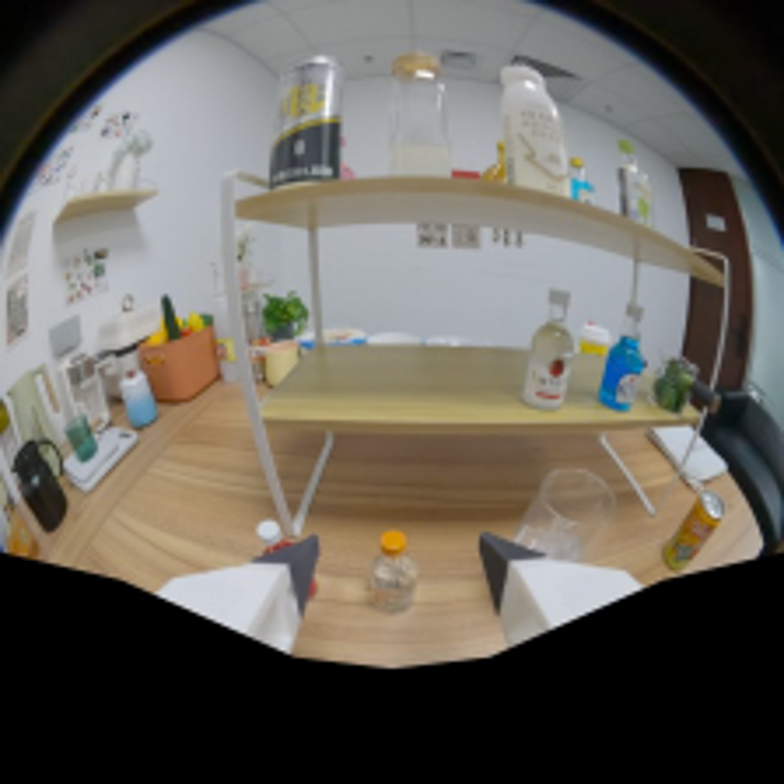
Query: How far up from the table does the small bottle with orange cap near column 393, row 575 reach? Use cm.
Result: Approx. 10.0 centimeters
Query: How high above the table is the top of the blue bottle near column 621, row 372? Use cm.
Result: Approx. 24.1 centimeters
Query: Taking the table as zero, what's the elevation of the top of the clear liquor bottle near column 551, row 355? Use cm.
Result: Approx. 24.9 centimeters
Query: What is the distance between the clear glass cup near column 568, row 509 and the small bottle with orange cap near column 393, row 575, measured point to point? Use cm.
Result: Approx. 15.1 centimeters
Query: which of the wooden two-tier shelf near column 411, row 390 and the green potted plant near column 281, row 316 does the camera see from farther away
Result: The green potted plant
